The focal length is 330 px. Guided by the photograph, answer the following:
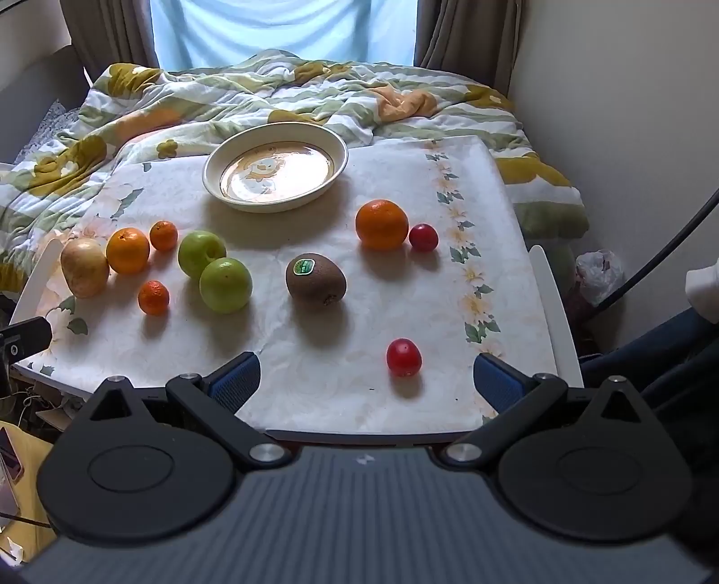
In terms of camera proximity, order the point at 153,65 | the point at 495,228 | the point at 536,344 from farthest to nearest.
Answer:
the point at 153,65 > the point at 495,228 > the point at 536,344

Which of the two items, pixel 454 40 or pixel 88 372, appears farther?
pixel 454 40

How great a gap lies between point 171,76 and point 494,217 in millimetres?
1169

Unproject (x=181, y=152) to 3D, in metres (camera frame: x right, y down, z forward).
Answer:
(-0.487, -0.331, 0.757)

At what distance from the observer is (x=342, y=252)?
36.2 centimetres

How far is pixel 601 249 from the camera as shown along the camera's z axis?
755 mm

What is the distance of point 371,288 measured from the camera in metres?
0.336

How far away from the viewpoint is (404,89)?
3.386 feet

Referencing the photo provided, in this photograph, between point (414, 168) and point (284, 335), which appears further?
point (414, 168)

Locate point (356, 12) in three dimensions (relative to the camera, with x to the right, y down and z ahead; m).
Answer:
(-0.035, -1.201, 1.180)

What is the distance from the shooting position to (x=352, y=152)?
47.9 centimetres

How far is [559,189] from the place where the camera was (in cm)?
58.6

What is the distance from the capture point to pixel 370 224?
345 mm

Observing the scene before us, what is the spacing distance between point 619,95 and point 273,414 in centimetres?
99.8

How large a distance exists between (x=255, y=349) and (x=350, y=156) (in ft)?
1.024

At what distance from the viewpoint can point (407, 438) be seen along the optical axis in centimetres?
24.4

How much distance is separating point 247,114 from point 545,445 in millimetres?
990
